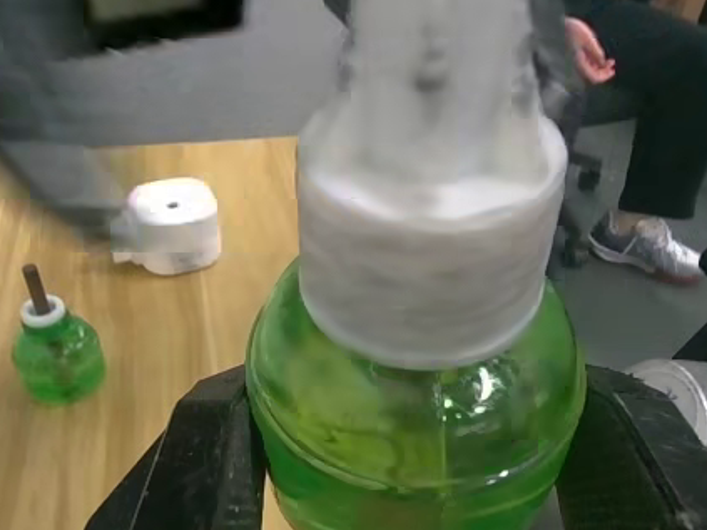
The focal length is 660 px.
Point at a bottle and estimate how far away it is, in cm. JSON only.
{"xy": [59, 361], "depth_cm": 31.9}
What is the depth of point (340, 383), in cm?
6.8
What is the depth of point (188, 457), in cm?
6.8
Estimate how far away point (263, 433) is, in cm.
7.7
